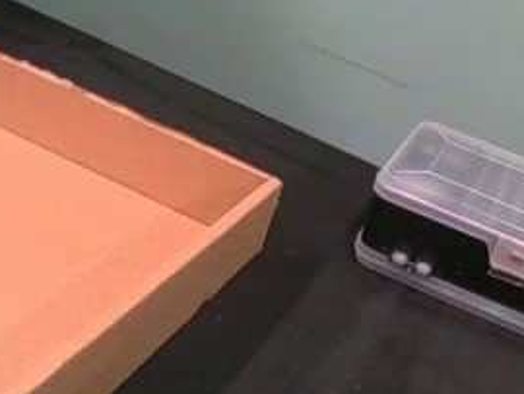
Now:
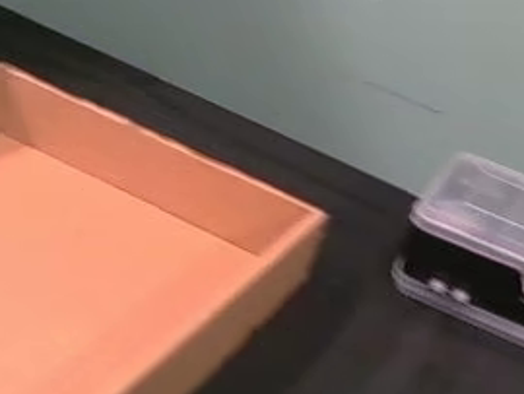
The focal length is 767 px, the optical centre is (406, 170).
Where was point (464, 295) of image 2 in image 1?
[426, 267]
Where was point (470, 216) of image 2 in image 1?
[434, 185]
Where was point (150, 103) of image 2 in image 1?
[97, 68]
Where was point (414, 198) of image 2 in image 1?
[374, 168]
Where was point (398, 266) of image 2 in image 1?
[358, 237]
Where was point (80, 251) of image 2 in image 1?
[18, 220]
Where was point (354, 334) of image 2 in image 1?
[312, 307]
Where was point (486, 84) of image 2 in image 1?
[449, 56]
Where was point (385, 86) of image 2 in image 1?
[346, 57]
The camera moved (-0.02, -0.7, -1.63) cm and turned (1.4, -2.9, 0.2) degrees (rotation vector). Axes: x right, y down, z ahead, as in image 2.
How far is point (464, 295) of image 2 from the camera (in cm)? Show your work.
In image 1: (426, 267)
Lens distortion: small
Without the rotation = (426, 267) rotated by (-1.4, 2.9, -0.2) degrees = (465, 286)
Shift in y = 286 - 295 = -9 px, too small to triangulate
Estimated depth ≈ 38.2 cm
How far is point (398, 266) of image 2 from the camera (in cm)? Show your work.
In image 1: (358, 237)
Lens distortion: small
Without the rotation = (358, 237) rotated by (-1.4, 2.9, -0.2) degrees = (397, 256)
Shift in y = 256 - 266 = -10 px
Pixels from centre = 256 - 170 = 86 px
Depth = (focal length · move down - pixels from centre · move ahead) / shift = (767 · (-0.7) - 86 · (-1.63)) / (-10) = (-536.9 - (-140.18)) / (-10) = -396.72 / (-10) = 39.7 cm
